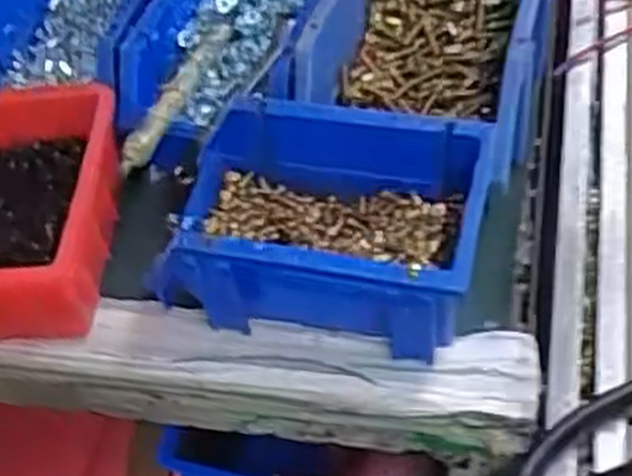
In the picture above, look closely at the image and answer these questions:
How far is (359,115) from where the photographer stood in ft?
1.54

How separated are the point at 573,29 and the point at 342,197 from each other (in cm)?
29.4

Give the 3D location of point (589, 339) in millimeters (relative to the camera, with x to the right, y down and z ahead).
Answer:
(150, 55, 500)

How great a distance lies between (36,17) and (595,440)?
1.440 feet

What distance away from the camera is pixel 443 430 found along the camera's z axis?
439 mm

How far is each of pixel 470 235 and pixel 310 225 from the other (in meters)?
0.12

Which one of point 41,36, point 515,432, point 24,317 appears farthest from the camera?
point 41,36

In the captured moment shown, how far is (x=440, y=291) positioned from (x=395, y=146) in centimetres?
9.5

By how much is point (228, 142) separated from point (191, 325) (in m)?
0.10

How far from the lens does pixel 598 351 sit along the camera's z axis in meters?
0.49

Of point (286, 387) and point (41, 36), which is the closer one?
point (286, 387)

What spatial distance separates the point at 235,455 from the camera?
0.67m

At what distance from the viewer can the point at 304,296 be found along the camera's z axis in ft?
1.54

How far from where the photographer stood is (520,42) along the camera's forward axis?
0.50m

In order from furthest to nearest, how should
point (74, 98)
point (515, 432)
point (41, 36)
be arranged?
point (41, 36)
point (74, 98)
point (515, 432)

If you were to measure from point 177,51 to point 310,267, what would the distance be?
218 millimetres

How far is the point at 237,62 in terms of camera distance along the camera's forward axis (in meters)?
0.58

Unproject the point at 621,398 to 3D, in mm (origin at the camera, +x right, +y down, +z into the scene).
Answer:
(154, 80, 456)

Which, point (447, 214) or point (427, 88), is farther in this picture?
point (427, 88)

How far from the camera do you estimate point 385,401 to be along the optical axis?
44.5 cm

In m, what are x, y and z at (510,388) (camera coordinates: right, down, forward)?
(0.094, 0.073, 0.442)

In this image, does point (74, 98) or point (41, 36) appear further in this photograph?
point (41, 36)

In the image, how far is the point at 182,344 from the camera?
1.580 feet
